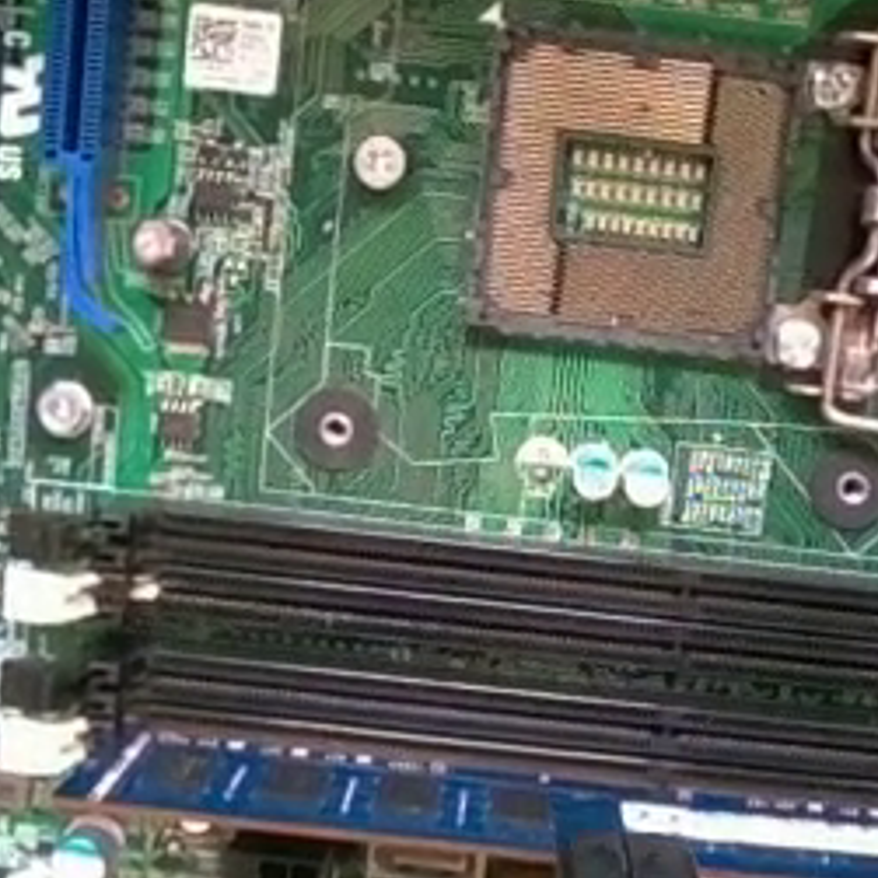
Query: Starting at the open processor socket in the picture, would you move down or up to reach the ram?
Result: Down
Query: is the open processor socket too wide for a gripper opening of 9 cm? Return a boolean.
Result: False
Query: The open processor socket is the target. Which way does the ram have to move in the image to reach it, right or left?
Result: Right
